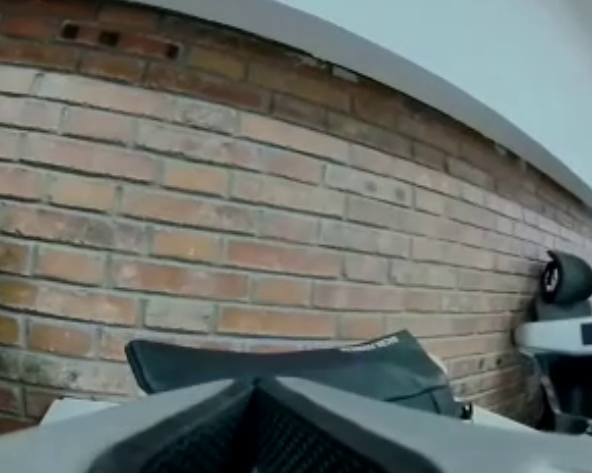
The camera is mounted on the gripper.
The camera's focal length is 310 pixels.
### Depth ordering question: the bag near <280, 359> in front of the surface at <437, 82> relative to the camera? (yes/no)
Yes

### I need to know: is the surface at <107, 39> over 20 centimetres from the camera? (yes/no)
Yes

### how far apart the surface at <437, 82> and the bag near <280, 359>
About 64.1 centimetres

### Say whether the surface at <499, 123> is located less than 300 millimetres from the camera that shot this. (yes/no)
No

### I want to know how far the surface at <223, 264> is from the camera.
About 50.7 centimetres

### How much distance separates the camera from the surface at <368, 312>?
About 63.5 centimetres

